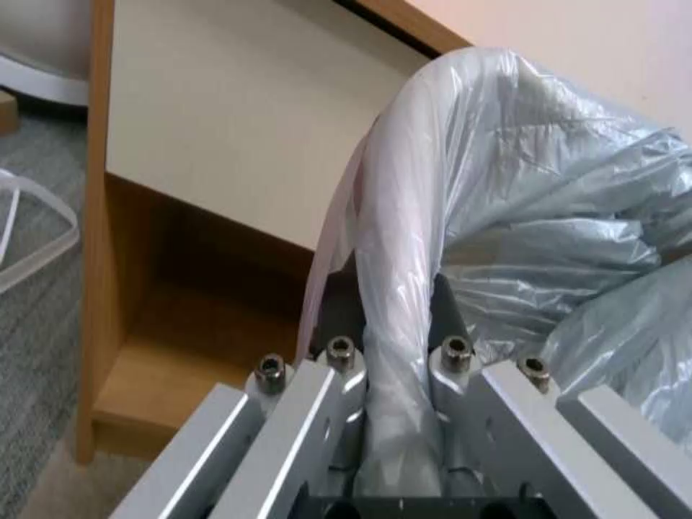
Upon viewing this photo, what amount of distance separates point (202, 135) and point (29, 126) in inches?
32.77

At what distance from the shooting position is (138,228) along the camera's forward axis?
1.264 feet

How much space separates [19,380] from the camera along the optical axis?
0.423 meters

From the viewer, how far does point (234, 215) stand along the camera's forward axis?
0.287 meters

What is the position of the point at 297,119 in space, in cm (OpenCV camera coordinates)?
(-3.7, -7.8, 26.3)

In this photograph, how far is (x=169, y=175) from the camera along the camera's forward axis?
0.270 metres

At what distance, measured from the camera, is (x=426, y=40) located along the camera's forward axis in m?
0.237

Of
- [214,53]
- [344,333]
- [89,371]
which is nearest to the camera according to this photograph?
[344,333]

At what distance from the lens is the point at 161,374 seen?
414mm

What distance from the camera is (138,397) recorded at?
1.261ft

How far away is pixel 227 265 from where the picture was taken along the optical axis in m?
0.602

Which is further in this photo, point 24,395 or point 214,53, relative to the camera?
point 24,395

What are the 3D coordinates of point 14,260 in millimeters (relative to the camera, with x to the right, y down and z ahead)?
(-515, 2, 537)

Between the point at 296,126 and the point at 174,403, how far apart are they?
28.5 cm

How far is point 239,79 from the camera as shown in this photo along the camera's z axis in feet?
0.816

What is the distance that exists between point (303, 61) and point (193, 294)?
14.52 inches

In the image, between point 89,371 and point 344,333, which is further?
point 89,371

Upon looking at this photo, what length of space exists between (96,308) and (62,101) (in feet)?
2.352

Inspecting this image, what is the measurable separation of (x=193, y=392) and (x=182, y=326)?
0.291 feet

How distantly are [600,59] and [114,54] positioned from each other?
766mm

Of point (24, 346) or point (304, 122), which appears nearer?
point (304, 122)

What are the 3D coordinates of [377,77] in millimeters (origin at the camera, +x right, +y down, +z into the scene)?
(23, -99, 256)

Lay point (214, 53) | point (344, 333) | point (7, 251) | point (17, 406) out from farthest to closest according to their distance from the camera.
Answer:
point (7, 251)
point (17, 406)
point (214, 53)
point (344, 333)
